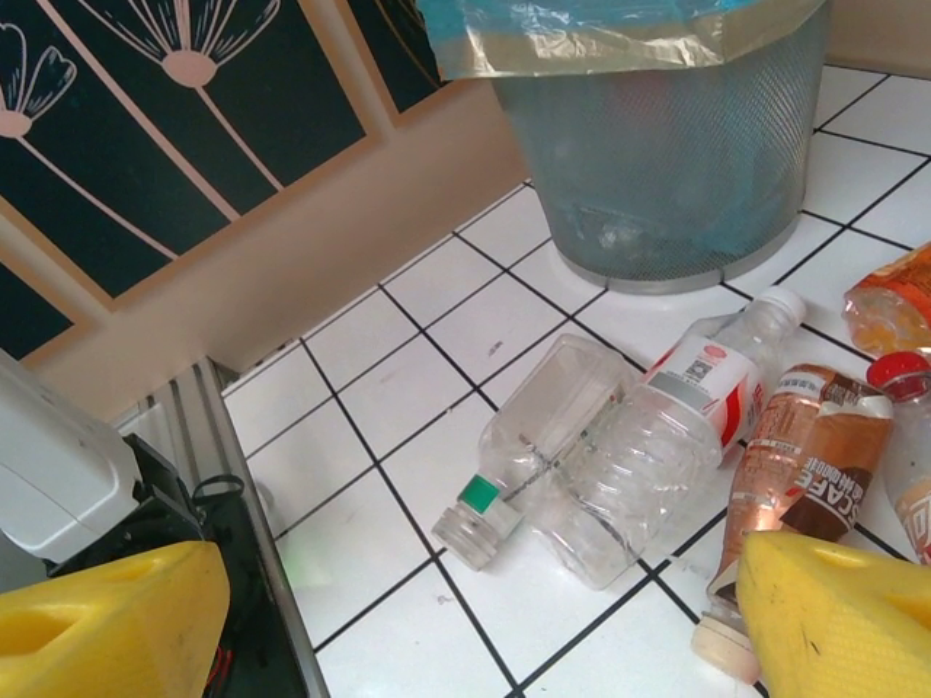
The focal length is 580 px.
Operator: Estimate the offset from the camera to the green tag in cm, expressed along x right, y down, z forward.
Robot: 1.0, 8.5, 35.4
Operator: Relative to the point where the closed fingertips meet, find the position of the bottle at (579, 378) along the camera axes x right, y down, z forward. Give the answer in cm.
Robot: 7.0, -1.9, 27.0
